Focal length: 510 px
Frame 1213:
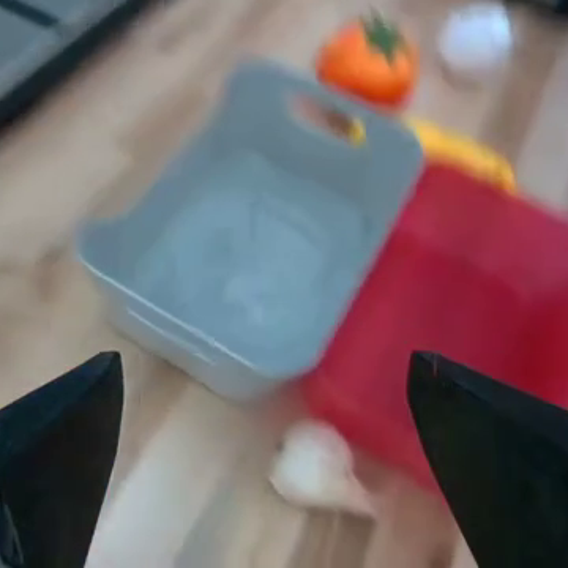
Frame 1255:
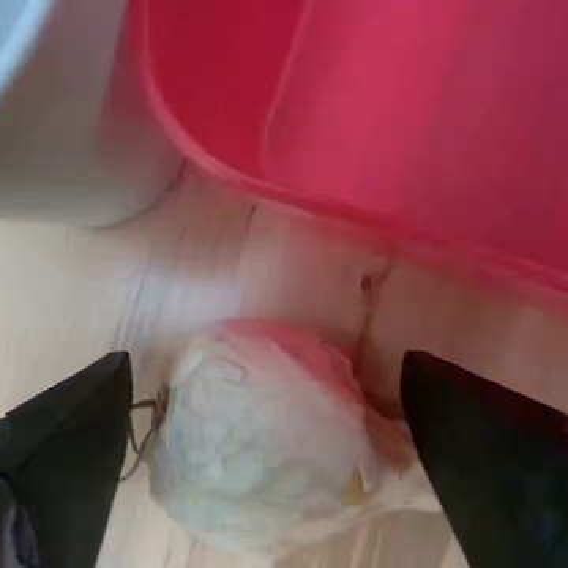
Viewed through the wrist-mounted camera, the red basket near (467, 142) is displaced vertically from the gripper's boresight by 4.8 centimetres up.
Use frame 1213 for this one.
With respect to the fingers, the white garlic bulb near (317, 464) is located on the right.
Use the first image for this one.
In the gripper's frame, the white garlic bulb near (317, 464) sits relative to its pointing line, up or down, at 11.6 centimetres down.
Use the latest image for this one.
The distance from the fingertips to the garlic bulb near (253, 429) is 2.3 centimetres.
